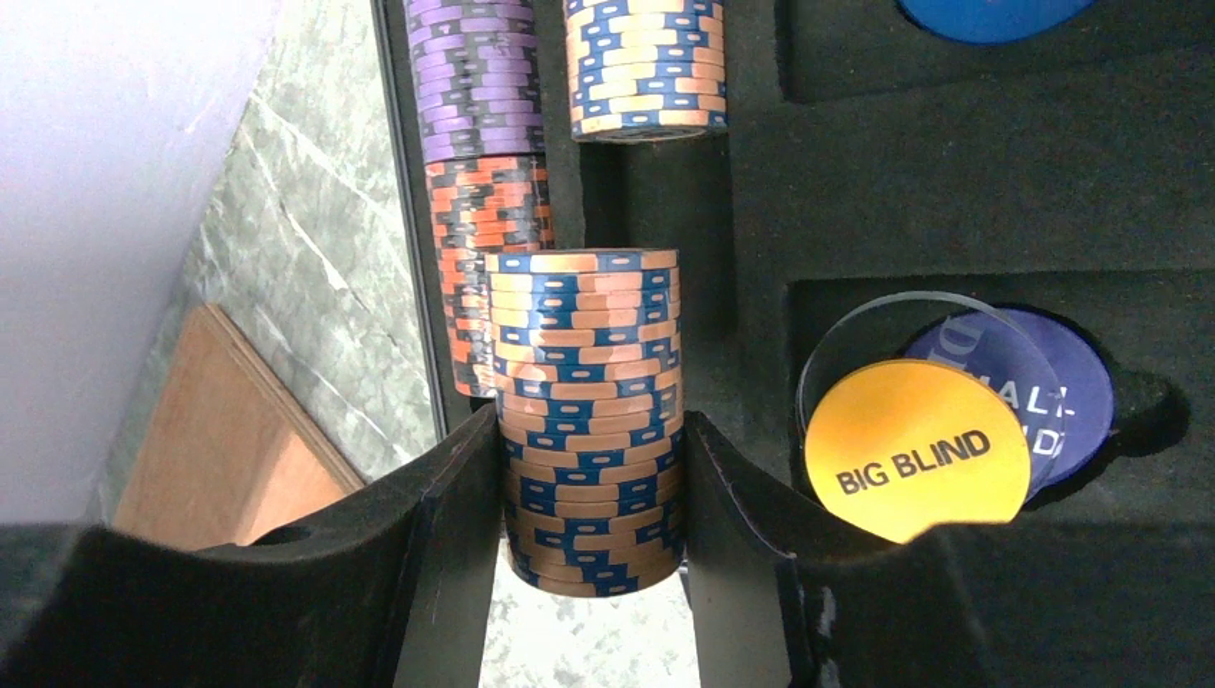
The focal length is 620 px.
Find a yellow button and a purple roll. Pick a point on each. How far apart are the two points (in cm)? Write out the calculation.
Yellow button: at (917, 450), depth ≈ 14.3 cm
Purple roll: at (457, 56), depth ≈ 16.0 cm
Gap across the image ≈ 14.8 cm
Depth gap = 16.0 − 14.3 = 1.7 cm
Distance = √(gap across the image² + depth gap²) = √(14.8² + 1.7²) = 14.9 cm
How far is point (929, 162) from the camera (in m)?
0.130
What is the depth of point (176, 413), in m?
0.364
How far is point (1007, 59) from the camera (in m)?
0.131
